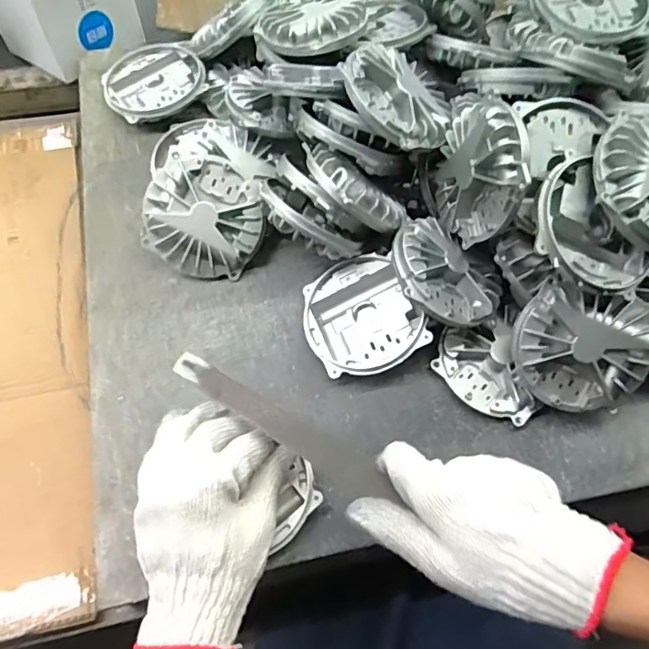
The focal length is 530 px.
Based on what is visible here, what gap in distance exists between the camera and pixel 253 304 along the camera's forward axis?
1.659 feet

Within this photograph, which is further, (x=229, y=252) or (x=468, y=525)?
(x=229, y=252)

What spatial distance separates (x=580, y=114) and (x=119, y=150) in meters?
0.459

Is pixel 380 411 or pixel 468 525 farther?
pixel 380 411

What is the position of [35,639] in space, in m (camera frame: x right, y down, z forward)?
(-0.239, 0.261, 0.434)

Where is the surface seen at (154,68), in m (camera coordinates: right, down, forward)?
(-0.194, -0.292, 0.617)

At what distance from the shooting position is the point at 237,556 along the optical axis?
0.341 metres

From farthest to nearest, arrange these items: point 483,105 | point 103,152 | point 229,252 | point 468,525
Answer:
point 103,152, point 229,252, point 483,105, point 468,525

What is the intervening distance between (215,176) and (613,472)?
1.459 ft

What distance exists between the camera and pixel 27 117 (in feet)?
2.371

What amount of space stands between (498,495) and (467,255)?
226 mm

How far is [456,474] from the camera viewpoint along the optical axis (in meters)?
0.337

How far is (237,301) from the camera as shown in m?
0.507

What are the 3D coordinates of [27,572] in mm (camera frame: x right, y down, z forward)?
(-255, 213, 453)

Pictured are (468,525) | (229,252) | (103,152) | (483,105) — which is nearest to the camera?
(468,525)

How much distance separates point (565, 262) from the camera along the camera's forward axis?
0.398m

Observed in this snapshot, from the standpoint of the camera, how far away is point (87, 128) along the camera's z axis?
1.957ft

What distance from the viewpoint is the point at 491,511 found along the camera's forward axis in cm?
31.1

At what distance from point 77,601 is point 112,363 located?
8.03 inches

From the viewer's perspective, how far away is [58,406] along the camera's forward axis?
0.527 metres

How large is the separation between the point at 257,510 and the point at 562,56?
0.460m

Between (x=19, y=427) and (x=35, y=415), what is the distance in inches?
0.67

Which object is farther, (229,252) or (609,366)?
(229,252)
